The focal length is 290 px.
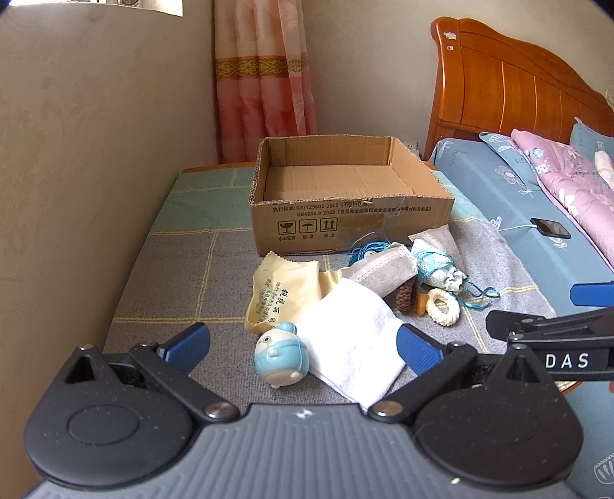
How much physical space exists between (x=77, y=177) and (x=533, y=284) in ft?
1.966

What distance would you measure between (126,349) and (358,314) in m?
0.243

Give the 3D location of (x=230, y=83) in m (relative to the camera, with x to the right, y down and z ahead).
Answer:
(-0.231, -0.549, 0.755)

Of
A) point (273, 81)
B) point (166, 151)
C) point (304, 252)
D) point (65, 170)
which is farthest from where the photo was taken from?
point (273, 81)

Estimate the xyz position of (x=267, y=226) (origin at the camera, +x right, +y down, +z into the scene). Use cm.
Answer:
(-4.1, -3.6, 32.1)

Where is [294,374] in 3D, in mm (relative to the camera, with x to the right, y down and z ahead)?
(-8, 90, 211)

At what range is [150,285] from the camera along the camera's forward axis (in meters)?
0.319

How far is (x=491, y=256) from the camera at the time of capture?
0.352 meters

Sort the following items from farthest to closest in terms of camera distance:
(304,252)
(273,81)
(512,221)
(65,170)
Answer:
(273,81), (512,221), (304,252), (65,170)

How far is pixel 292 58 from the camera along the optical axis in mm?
756

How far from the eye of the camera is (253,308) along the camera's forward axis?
26.6cm

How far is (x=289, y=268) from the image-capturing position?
1.053ft

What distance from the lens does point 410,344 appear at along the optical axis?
0.391 ft

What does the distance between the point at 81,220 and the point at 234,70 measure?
2.397ft

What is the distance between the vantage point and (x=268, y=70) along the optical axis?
2.446 ft

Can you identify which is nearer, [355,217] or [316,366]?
[316,366]

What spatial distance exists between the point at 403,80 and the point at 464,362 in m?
1.412

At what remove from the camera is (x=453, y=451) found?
0.137 ft

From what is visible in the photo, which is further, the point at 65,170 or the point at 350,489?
the point at 65,170

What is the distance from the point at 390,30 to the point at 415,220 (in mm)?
1180

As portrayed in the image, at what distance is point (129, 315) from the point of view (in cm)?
28.3

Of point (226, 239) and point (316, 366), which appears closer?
point (316, 366)

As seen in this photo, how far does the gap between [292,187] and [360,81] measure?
3.290 ft
